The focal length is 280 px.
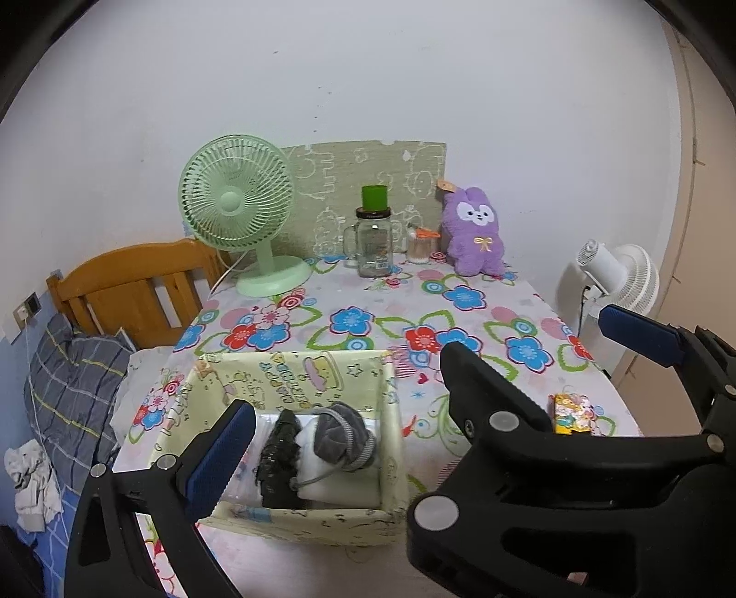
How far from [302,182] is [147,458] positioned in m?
0.620

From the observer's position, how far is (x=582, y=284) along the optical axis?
79.0 centimetres

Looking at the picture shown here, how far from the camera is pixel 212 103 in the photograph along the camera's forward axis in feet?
1.439

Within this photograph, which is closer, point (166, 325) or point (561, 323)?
point (561, 323)

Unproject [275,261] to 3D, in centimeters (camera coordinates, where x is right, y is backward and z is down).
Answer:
(-22.5, -63.1, -14.2)

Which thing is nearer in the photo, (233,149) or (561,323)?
(233,149)

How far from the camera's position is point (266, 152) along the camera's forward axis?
36.9cm

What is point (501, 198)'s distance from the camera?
63.1cm

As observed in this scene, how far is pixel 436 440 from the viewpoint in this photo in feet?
0.914

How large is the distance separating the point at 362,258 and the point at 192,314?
0.552 meters

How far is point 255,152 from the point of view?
36.2 cm

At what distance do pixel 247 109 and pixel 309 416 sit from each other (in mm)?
652

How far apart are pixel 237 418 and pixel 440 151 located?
2.214 ft

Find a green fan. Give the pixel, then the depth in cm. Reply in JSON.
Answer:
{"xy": [239, 202], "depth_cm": 39.2}

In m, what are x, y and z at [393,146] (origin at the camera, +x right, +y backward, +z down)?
(0.052, -0.556, -0.398)

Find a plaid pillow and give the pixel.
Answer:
(74, 382)

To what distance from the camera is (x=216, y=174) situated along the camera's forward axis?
36.0 centimetres

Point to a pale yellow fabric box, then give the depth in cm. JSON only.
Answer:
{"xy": [295, 368], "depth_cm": 25.9}

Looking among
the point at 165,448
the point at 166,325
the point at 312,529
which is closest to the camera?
the point at 312,529

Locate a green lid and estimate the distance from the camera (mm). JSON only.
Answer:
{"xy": [375, 198], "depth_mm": 507}

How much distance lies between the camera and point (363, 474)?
0.217 m
